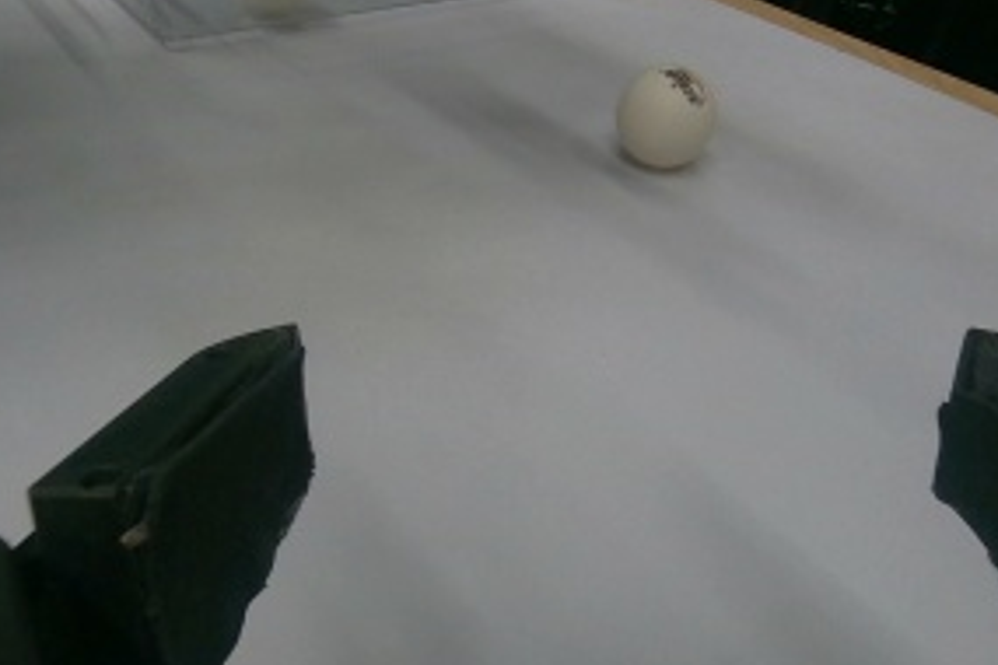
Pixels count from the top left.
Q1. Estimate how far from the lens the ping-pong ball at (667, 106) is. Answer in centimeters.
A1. 28.6 cm.

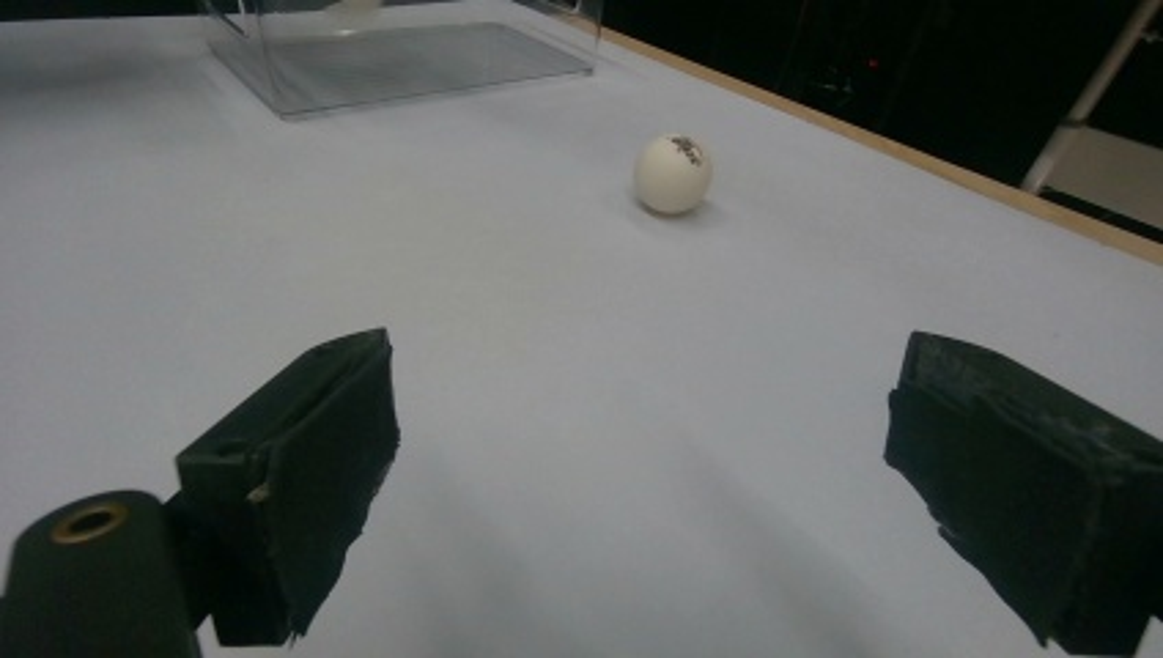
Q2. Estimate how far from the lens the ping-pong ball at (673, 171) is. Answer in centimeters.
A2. 28.8 cm.

